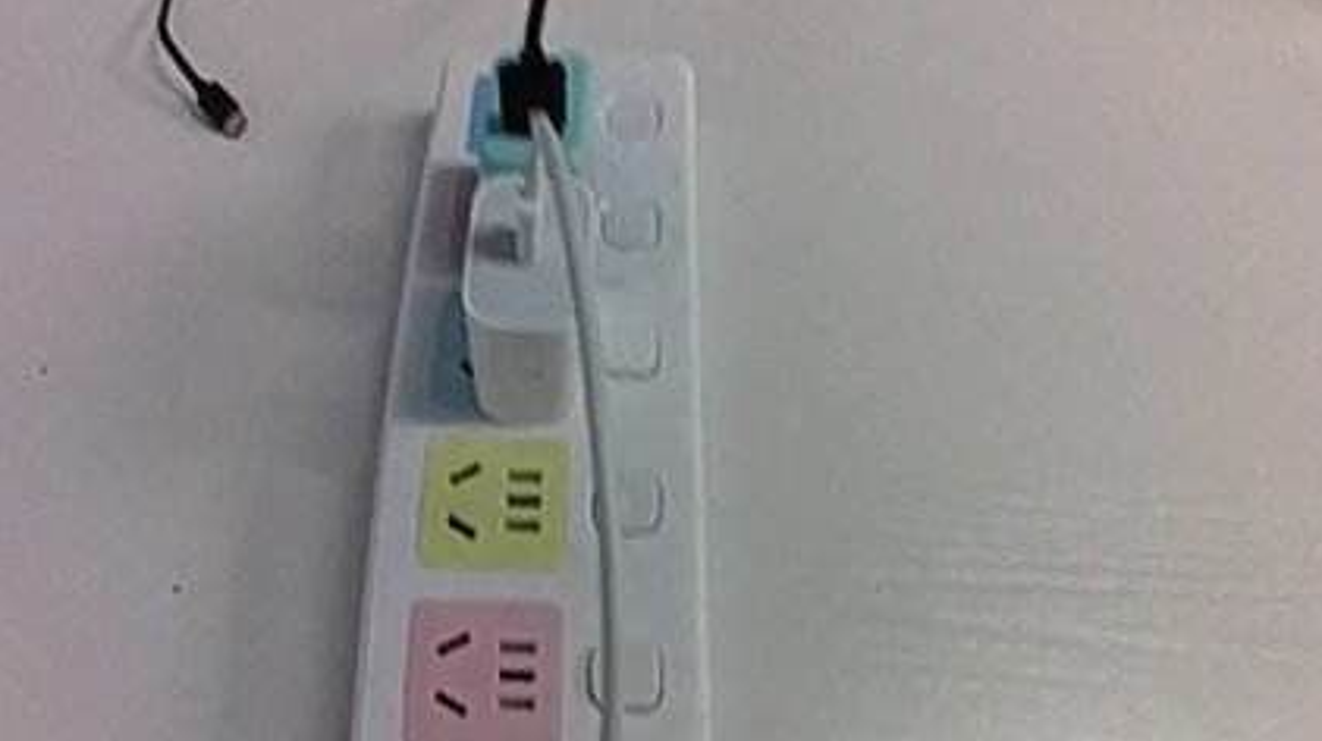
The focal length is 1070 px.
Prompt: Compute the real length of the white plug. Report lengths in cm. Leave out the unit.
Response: 5.8

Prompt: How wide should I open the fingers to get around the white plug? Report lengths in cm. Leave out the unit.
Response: 2.2

